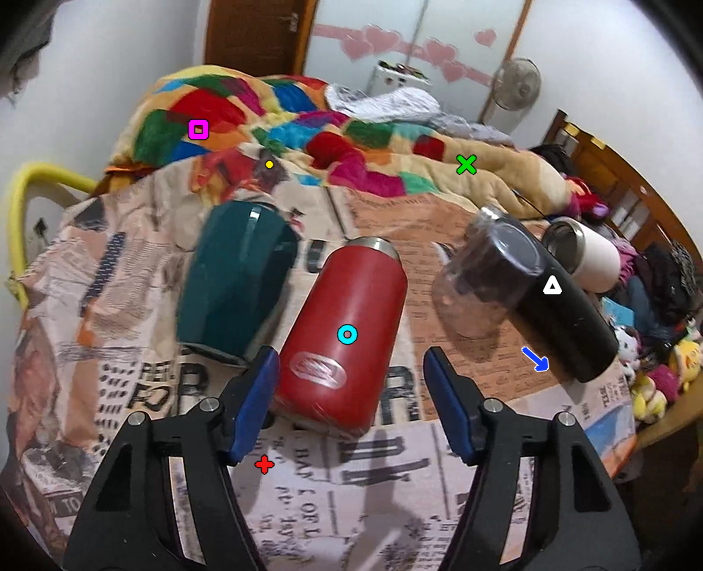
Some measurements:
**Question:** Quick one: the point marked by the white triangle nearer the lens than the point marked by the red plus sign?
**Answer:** no

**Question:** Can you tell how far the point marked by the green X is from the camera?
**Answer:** 596 millimetres

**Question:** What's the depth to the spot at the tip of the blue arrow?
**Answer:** 208 millimetres

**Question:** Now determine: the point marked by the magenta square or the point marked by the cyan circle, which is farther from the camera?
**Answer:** the point marked by the magenta square

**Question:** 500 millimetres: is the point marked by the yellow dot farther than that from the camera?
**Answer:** no

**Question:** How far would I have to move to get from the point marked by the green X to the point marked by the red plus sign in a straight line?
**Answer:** 709 millimetres

